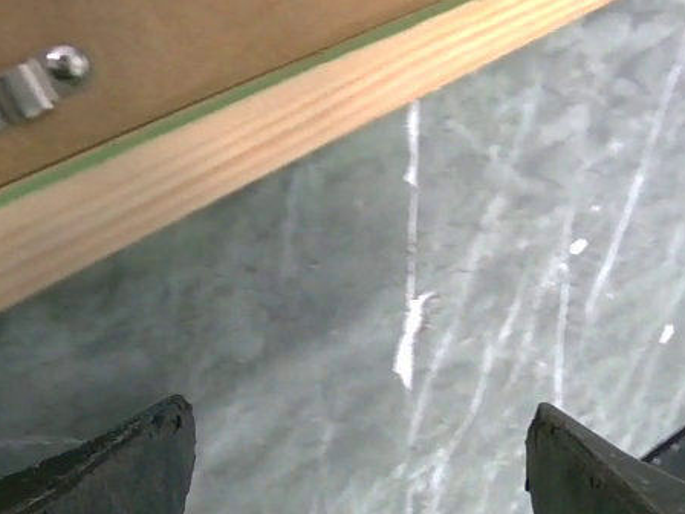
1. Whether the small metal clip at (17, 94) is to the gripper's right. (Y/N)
N
